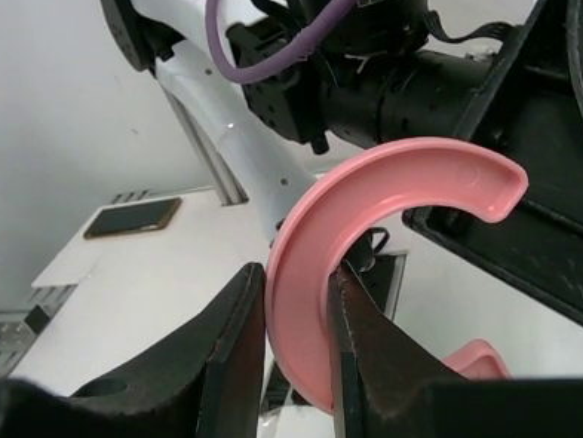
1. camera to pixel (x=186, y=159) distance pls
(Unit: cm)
Around 98.0 centimetres
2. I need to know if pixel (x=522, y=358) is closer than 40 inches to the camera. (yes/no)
Yes
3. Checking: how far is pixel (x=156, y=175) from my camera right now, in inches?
Around 40.5 inches
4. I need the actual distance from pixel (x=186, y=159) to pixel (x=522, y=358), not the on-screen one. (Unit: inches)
Around 25.5 inches
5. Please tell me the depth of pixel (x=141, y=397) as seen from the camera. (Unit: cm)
Around 7.1 centimetres
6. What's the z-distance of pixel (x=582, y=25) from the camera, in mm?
Around 165 millimetres
